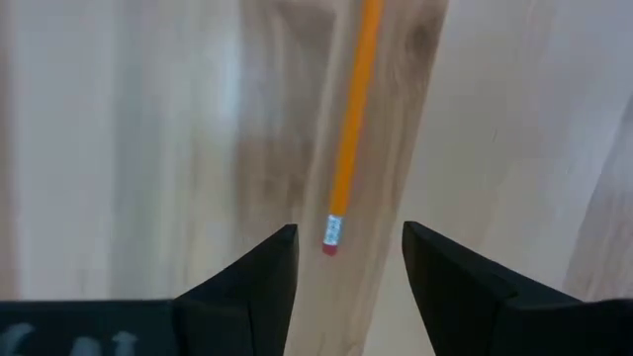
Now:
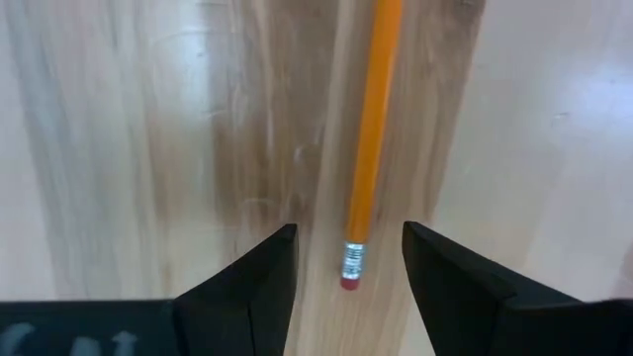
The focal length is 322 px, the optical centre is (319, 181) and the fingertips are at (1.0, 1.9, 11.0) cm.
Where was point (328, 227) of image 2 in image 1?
[315, 203]
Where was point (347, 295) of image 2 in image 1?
[328, 259]
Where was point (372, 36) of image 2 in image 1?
[355, 62]
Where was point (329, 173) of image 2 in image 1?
[319, 162]
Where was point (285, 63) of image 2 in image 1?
[293, 77]
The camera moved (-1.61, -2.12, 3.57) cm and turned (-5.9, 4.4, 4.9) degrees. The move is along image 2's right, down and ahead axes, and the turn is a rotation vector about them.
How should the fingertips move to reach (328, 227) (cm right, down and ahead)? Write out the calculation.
Match in image 1: (315, 203)
Lens distortion: small
With the camera's turn undone = (315, 203) rotated by (5.9, -4.4, -4.9) degrees = (291, 171)
Shift in y = 171 - 227 = -56 px
Pixels from centre = 171 - 181 = -10 px
Depth = (focal length × move down - pixels from centre × move ahead) / shift = (322 × (-2.12) - (-10) × 3.57) / (-56) = (-682.64 - (-35.7)) / (-56) = -646.94 / (-56) = 11.6 cm
Right of the camera = (x - centre x) × depth / focal length = (328 - 319) × 11.6 / 322 = 0.3 cm
Down from the camera = (y - centre y) × depth / focal length = (227 - 181) × 11.6 / 322 = 1.7 cm
From the fingertips = (right, down, depth) - fingertips = (0.3, 1.7, 11.6) - (1.0, 1.9, 11.0) = (-0.7, -0.2, 0.6) cm
Between the fingers? maybe
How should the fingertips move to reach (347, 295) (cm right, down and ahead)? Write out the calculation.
Match in image 1: (328, 259)
Lens distortion: small
With the camera's turn undone = (328, 259) rotated by (5.9, -4.4, -4.9) degrees = (308, 225)
Shift in y = 225 - 295 = -70 px
Pixels from centre = 225 - 181 = 44 px
Depth = (focal length × move down - pixels from centre × move ahead) / shift = (322 × (-2.12) - 44 × 3.57) / (-70) = (-682.64 - 157.08) / (-70) = -839.72 / (-70) = 12.0 cm
Right of the camera = (x - centre x) × depth / focal length = (347 - 319) × 12.0 / 322 = 1.0 cm
Down from the camera = (y - centre y) × depth / focal length = (295 - 181) × 12.0 / 322 = 4.2 cm
From the fingertips = (right, down, depth) - fingertips = (1.0, 4.2, 12.0) - (1.0, 1.9, 11.0) = (0.0, 2.3, 1.0) cm
Between the fingers? no
